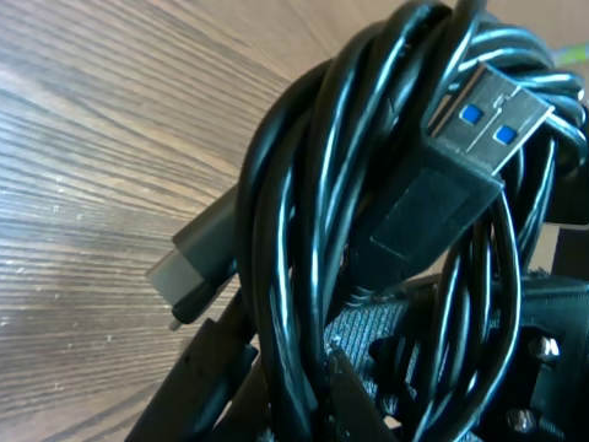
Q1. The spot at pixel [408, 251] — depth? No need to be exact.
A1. 90 millimeters

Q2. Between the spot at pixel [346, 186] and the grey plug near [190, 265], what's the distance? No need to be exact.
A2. 44 millimeters

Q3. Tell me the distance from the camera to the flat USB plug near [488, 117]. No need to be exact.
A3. 83 millimeters

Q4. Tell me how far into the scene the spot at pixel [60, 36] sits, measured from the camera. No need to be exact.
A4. 223 millimeters

